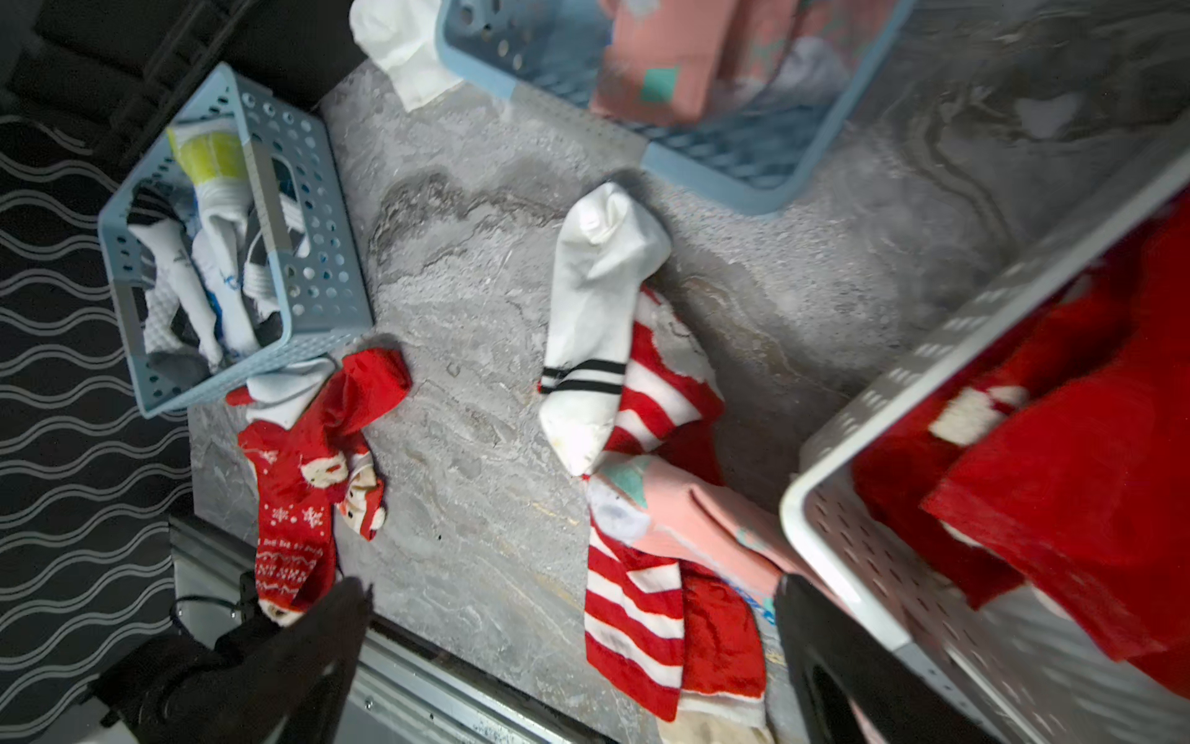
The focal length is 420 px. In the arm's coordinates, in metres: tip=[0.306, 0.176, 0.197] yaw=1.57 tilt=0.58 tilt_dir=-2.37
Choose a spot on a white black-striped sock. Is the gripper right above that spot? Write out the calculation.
White black-striped sock: at (599, 283)
Spot straight below the gripper: (676, 467)
Gap right in the picture: about -0.055 m
Gap up in the picture: about 0.086 m
Picture right, in the arm's axes = (cos(yaw), sin(yaw)) = (cos(1.57), sin(1.57)) = (0.001, 1.000)
Picture up, in the arm's axes = (-sin(yaw), cos(yaw)) = (-1.000, 0.001)
Move = gap right * picture right + gap up * picture up = -0.055 * (0.001, 1.000) + 0.086 * (-1.000, 0.001) = (-0.086, -0.055) m
Target = tip + move = (0.306, 0.176) + (-0.086, -0.055) = (0.220, 0.121) m
Length of the move = sqrt((-0.086)^2 + (-0.055)^2) = 0.102 m
Lined up (within 0.02 m)? 0.102 >= 0.02, so no
